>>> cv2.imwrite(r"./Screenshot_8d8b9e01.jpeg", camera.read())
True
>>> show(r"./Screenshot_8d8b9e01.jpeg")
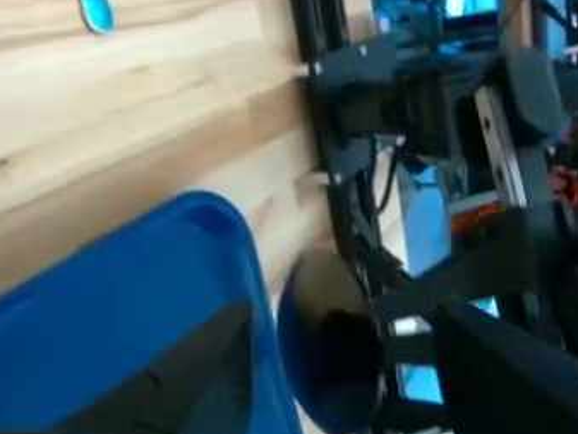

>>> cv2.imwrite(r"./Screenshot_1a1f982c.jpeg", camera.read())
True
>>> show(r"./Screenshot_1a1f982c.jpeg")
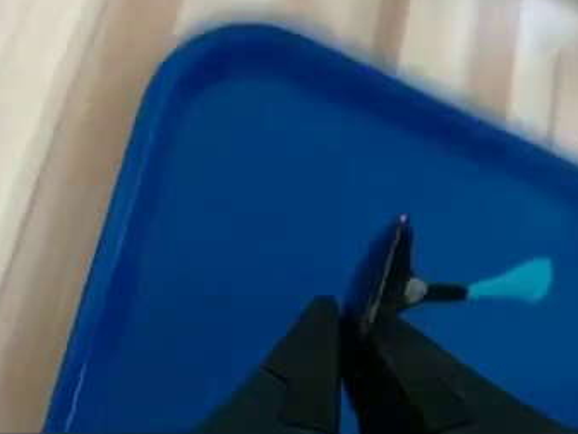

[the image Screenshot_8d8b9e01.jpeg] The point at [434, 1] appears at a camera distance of 289.4cm.
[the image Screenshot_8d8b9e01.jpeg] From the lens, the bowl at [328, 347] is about 19.3cm away.
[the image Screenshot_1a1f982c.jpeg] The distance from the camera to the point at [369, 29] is 33.6cm.
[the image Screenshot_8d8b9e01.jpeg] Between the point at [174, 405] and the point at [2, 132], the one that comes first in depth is the point at [174, 405].
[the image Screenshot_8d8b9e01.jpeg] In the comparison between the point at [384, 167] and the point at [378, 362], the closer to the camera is the point at [378, 362].
